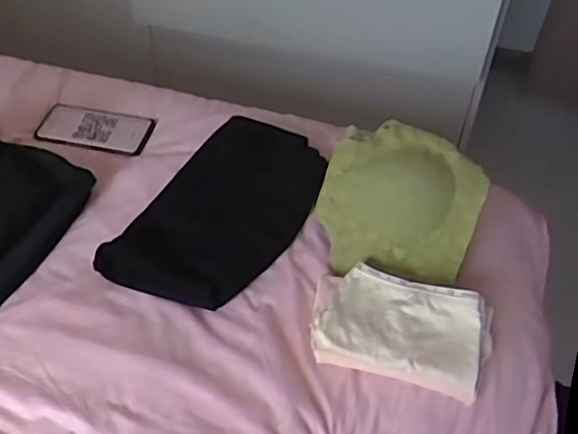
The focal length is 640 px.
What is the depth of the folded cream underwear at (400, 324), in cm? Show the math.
Edge pixels: (313, 304), (490, 353)
Actual span across the view ≈ 19.0 cm
Apparent span = √((490 − 313)² + (353 − 304)²) = 184 px
Depth = focal length × actual span ÷ apparent span = 640 × 19.0 ÷ 184 = 66.1 cm
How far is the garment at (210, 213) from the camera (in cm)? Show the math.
Edge pixels: (145, 293), (304, 137)
Actual span across the view ≈ 27.1 cm
Apparent span = √((304 − 145)² + (293 − 137)²) = 223 px
Depth = focal length × actual span ÷ apparent span = 640 × 27.1 ÷ 223 = 77.8 cm
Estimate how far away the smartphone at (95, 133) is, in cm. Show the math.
Edge pixels: (43, 119), (148, 139)
Actual span across the view ≈ 15.5 cm
Apparent span = √((148 − 43)² + (139 − 119)²) = 107 px
Depth = focal length × actual span ÷ apparent span = 640 × 15.5 ÷ 107 = 92.7 cm
